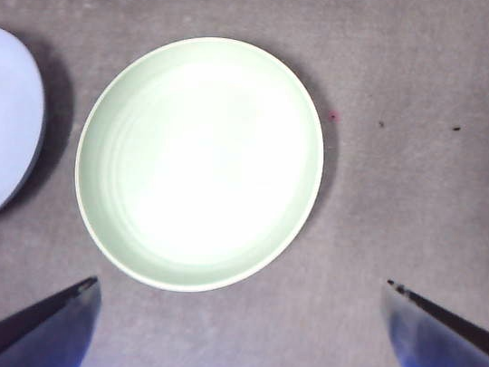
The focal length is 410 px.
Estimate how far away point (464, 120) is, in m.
0.304
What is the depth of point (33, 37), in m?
0.400
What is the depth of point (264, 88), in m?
0.335
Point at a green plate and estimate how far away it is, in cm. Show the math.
Pixel: (198, 169)
Opposite edges: (199, 38), (199, 290)
Span in pixels = 290 - 38 = 252 px
Actual span ~ 20.1 cm
Distance = focal length * actual span / span in pixels = 410 * 20.1 / 252 = 32.7 cm
